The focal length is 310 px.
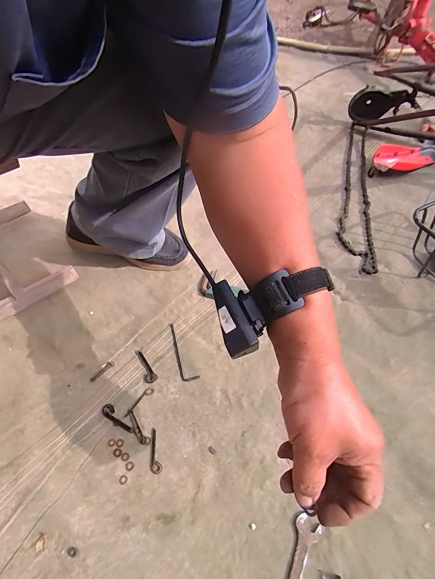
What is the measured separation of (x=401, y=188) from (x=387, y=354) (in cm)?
46.8

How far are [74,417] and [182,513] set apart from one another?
0.723ft

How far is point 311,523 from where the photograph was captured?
1.352ft

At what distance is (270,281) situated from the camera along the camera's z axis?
10.37 inches

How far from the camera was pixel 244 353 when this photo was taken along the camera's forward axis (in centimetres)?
28.9

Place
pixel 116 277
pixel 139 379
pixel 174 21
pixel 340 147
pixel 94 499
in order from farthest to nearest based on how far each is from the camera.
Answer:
1. pixel 340 147
2. pixel 116 277
3. pixel 139 379
4. pixel 94 499
5. pixel 174 21

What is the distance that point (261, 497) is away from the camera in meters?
0.430

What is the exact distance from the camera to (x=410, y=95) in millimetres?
874

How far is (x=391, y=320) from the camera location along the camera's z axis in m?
0.566

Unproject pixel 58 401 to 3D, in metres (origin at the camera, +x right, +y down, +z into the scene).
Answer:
(-0.262, 0.184, 0.515)

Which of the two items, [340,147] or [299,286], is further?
[340,147]

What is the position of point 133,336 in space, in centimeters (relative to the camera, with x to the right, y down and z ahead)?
(-15.3, 8.6, 57.2)

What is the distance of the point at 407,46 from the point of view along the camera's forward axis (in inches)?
43.20

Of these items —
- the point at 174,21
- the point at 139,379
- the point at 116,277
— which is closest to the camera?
the point at 174,21

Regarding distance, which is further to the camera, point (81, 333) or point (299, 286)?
point (81, 333)

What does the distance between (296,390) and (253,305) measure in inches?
3.22

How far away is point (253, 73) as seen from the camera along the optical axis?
21.8 centimetres

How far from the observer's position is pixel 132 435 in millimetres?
483

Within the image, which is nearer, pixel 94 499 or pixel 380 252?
pixel 94 499

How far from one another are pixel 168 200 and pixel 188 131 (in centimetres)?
24.2

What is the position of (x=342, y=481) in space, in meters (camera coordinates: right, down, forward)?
(0.109, 0.168, 0.274)

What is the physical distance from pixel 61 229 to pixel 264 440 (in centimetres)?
62.5

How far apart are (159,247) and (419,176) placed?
640 millimetres
